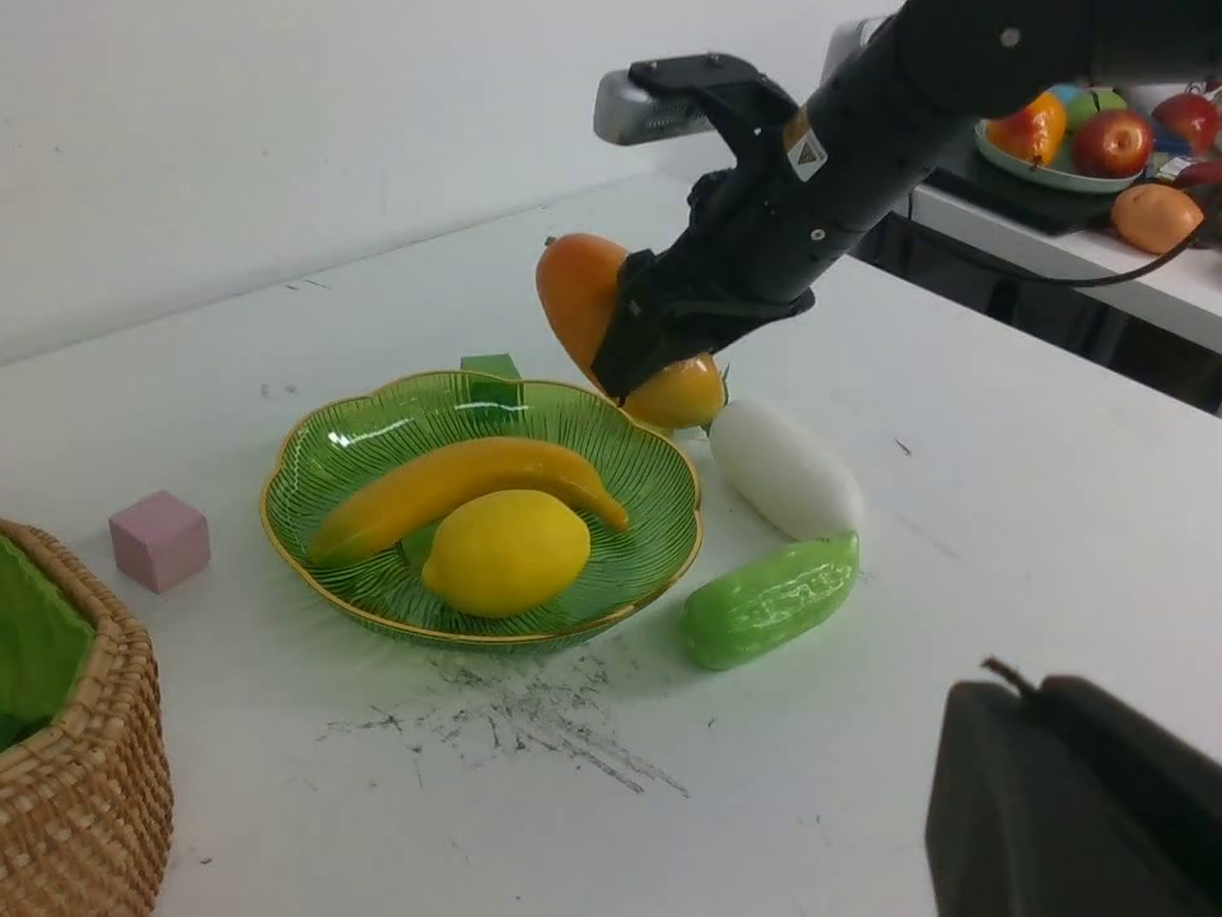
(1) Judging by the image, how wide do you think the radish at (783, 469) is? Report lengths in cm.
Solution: 5.5 cm
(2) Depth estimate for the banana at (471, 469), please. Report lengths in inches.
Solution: 26.0 in
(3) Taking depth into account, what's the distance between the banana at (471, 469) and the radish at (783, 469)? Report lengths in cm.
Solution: 18.6 cm
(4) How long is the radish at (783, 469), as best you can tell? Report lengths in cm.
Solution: 11.4 cm
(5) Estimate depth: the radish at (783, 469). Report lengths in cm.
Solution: 68.7 cm
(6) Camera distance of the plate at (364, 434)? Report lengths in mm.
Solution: 717 mm
